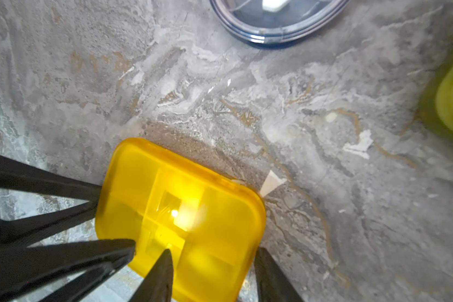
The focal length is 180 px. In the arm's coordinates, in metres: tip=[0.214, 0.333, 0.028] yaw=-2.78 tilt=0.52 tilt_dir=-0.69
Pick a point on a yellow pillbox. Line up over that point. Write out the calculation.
Yellow pillbox: at (192, 210)
Going straight down, the gripper lands at: (218, 258)
Gap right in the picture ≈ -0.015 m
Gap up in the picture ≈ 0.023 m
Picture right, in the arm's axes = (cos(yaw), sin(yaw)) = (cos(-2.78), sin(-2.78)) = (-0.935, -0.354)
Picture up, in the arm's axes = (-sin(yaw), cos(yaw)) = (0.354, -0.935)
Move = gap right × picture right + gap up × picture up = -0.015 × (-0.935, -0.354) + 0.023 × (0.354, -0.935) = (0.022, -0.016) m
Target = tip + move = (0.214, 0.333) + (0.022, -0.016) = (0.236, 0.317) m
Length of the move = √(0.022² + (-0.016)²) = 0.027 m
Lined up already (within 0.02 m)? 0.027 ≥ 0.02, so no
